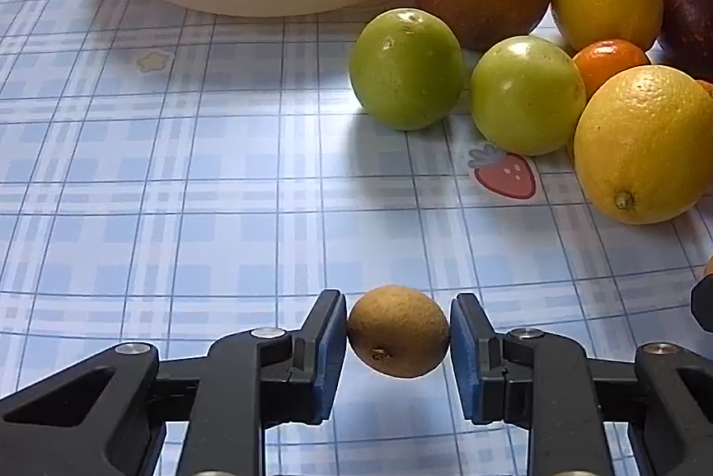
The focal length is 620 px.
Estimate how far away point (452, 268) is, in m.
0.207
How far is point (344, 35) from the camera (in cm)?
29.1
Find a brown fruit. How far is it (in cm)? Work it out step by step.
Location: (396, 324)
Opposite edges: (380, 371), (416, 290)
Apparent span = √((416 - 380)² + (371 - 290)²) = 89 px
Real span ≈ 2.2 cm
Distance = focal length × real span / apparent span = 620 × 2.2 / 89 = 15.3 cm
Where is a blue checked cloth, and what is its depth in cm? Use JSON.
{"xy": [11, 164], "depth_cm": 21.8}
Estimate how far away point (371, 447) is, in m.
0.161
